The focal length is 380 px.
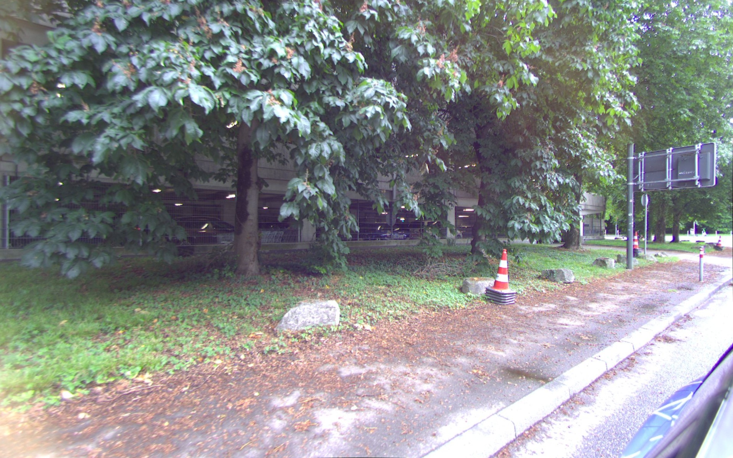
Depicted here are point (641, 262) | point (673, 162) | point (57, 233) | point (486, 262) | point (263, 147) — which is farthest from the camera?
point (641, 262)

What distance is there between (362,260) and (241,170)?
467cm

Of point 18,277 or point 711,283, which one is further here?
point 711,283

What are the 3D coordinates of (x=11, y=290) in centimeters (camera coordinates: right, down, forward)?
(-472, 85, 511)

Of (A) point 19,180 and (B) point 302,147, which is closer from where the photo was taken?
(B) point 302,147

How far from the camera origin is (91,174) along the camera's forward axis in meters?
9.13

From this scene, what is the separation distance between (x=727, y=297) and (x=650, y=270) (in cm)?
434

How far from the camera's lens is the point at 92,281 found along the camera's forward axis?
19.3 feet

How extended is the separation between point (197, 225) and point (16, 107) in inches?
302

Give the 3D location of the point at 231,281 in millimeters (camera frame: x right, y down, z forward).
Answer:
(-2196, 925, 6413)

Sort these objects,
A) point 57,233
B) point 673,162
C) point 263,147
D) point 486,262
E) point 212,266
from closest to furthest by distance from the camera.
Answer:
point 263,147 → point 57,233 → point 212,266 → point 486,262 → point 673,162

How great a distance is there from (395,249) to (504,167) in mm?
5694

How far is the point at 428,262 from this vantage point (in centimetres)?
1024

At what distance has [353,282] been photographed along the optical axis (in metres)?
7.22

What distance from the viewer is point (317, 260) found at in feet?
25.2

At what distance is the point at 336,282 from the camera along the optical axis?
7177 mm

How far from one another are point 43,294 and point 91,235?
1.23 meters

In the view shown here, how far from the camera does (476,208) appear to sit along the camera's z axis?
29.1 ft

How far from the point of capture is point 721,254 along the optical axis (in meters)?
20.8

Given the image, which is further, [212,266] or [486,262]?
[486,262]

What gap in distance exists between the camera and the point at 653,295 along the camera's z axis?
8.06 m

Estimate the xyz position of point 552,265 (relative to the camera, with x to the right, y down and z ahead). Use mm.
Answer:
(5659, 1175, 11250)

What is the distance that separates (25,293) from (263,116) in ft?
14.4
